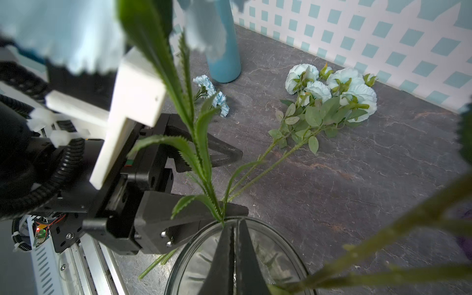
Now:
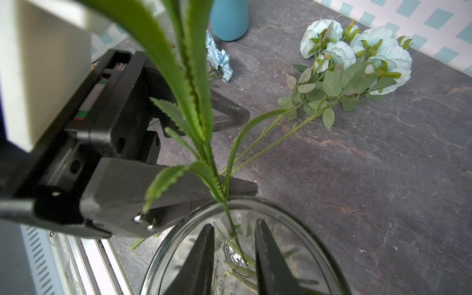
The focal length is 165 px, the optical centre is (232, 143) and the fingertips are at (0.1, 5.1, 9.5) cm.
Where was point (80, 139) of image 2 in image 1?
[129, 179]
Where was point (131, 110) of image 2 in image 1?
[159, 156]
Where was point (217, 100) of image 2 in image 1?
[218, 144]
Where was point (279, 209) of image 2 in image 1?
[264, 224]
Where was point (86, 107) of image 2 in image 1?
[132, 157]
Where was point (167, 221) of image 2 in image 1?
[181, 239]
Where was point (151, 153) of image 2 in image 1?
[168, 186]
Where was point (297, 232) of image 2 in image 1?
[276, 241]
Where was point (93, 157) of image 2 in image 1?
[133, 191]
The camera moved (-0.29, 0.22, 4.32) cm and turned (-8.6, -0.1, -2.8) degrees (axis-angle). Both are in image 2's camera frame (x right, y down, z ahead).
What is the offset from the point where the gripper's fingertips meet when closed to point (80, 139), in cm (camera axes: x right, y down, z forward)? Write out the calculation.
Same point in image 1: (129, 179)
Lens distortion: small
Corrected for the turn = (129, 179) rotated by (8.6, 0.1, 2.8) degrees = (130, 149)
Shift in x = 130 - 80 = 50 px
Pixels from centre = 130 - 232 = -102 px
Depth = (focal length * move right - pixels from centre * move ahead) / shift = (165 * (-0.29) - (-102) * 4.32) / 50 = (-47.85 - (-440.64)) / 50 = 392.79 / 50 = 7.9 cm
Right of the camera = (x - centre x) * depth / focal length = (80 - 232) * 7.9 / 165 = -7.3 cm
Down from the camera = (y - centre y) * depth / focal length = (139 - 143) * 7.9 / 165 = -0.2 cm
Offset = (right, down, depth) - fingertips = (-7.3, -0.2, 7.9) - (0.1, 5.1, 9.5) = (-7.4, -5.3, -1.6) cm
Would the fingertips close on that exact spot? no
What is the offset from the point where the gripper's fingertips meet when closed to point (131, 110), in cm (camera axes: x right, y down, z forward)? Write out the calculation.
Same point in image 1: (159, 156)
Lens distortion: small
Corrected for the turn = (159, 156) rotated by (8.6, 0.1, 2.8) degrees = (159, 128)
Shift in x = 159 - 131 = 28 px
Pixels from centre = 159 - 232 = -73 px
Depth = (focal length * move right - pixels from centre * move ahead) / shift = (165 * (-0.29) - (-73) * 4.32) / 28 = (-47.85 - (-315.36)) / 28 = 267.51 / 28 = 9.6 cm
Right of the camera = (x - centre x) * depth / focal length = (131 - 232) * 9.6 / 165 = -5.9 cm
Down from the camera = (y - centre y) * depth / focal length = (110 - 143) * 9.6 / 165 = -1.9 cm
Offset = (right, down, depth) - fingertips = (-5.9, -1.9, 9.6) - (0.1, 5.1, 9.5) = (-6.0, -7.0, 0.1) cm
Would the fingertips close on that exact spot? no
